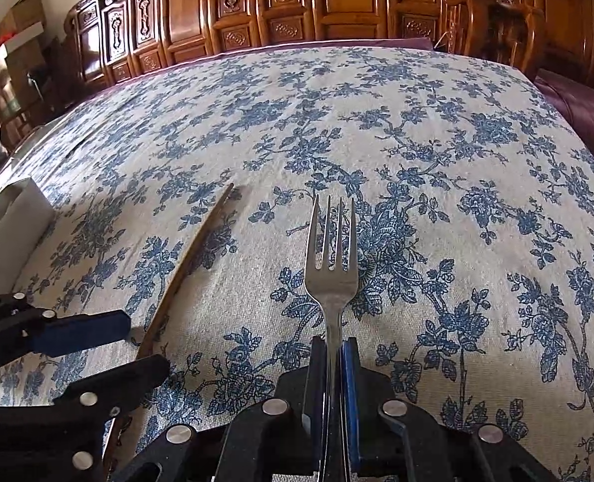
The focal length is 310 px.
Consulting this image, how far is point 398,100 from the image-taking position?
28.3 cm

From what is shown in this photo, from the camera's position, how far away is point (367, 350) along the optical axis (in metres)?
0.126

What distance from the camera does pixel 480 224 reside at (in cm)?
16.3

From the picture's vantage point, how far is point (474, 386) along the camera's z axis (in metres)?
0.104

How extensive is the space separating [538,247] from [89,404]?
237 mm

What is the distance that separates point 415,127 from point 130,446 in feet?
0.990

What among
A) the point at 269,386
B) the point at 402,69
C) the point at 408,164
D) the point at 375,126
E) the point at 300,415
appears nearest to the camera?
the point at 300,415

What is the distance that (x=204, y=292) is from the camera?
16.2 cm

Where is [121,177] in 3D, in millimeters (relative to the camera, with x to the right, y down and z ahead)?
(-179, -68, 272)

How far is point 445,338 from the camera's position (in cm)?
12.2

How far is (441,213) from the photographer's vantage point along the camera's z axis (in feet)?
0.566

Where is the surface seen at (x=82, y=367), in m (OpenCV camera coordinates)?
(-0.133, 0.071, 0.142)

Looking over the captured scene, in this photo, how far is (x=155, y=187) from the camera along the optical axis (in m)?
0.244

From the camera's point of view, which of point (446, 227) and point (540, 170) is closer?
point (446, 227)

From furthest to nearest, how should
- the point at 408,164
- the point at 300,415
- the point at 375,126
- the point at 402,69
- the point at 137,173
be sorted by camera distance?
the point at 402,69 > the point at 137,173 > the point at 375,126 > the point at 408,164 > the point at 300,415

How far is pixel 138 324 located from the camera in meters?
0.156

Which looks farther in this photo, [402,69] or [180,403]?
[402,69]

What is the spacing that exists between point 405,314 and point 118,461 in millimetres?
163

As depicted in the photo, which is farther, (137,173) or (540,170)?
(137,173)

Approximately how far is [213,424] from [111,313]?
0.262ft

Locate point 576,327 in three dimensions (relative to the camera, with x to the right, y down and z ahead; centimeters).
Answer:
(14.5, 4.2, 10.6)

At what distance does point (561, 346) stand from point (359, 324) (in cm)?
10.6

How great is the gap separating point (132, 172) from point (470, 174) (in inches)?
11.90
